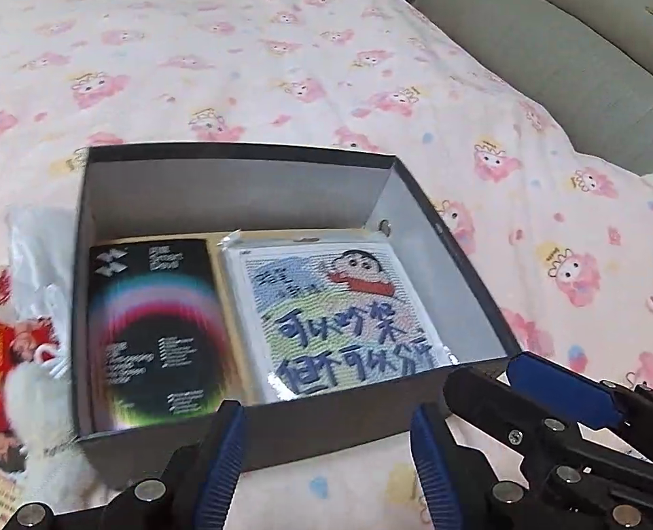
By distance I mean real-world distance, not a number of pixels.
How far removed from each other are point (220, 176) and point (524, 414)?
0.997ft

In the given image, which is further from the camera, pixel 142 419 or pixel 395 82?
pixel 395 82

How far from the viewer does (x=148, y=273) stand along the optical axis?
0.296m

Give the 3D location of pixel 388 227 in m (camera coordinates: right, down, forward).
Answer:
(0.063, -0.039, 0.426)

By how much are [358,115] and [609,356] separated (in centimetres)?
44.1

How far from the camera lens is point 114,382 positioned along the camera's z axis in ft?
0.767

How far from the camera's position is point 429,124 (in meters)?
0.555

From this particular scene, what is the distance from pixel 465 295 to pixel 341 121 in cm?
32.2

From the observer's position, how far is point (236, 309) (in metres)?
0.306

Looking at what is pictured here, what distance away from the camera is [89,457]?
168 mm

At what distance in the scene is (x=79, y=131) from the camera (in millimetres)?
404

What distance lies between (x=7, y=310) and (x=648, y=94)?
3.459ft

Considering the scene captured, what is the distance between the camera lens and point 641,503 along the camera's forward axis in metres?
0.065

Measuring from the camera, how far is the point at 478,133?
574 millimetres

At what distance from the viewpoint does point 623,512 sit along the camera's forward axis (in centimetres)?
5.9

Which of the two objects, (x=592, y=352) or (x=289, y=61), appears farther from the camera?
(x=289, y=61)

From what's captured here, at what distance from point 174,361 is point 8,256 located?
18.8 centimetres

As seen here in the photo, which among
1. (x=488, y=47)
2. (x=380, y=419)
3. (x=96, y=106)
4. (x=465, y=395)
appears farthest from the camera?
(x=488, y=47)

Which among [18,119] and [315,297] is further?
[18,119]

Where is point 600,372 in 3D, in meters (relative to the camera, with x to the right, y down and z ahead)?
(0.293, 0.107, 0.366)

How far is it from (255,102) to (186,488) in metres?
0.555

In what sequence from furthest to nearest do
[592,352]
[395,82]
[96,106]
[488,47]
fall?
[488,47] > [395,82] > [96,106] > [592,352]

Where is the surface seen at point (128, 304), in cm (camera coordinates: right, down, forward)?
(-14.1, 2.6, 27.4)
